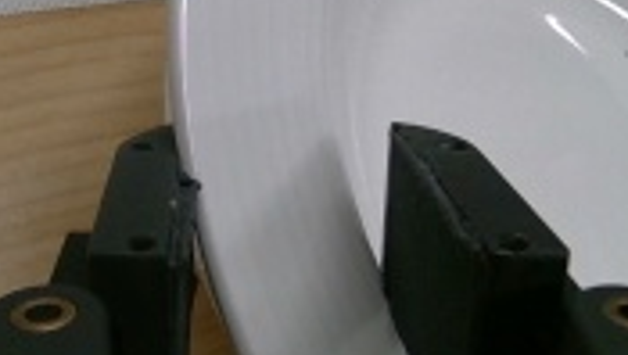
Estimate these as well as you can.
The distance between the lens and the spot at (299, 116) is 10.0 cm.
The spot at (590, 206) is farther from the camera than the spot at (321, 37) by 7.8 cm.
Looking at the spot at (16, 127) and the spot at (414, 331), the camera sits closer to the spot at (414, 331).
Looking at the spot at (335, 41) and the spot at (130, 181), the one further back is the spot at (335, 41).
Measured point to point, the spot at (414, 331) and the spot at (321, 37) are 4.4 cm apart.
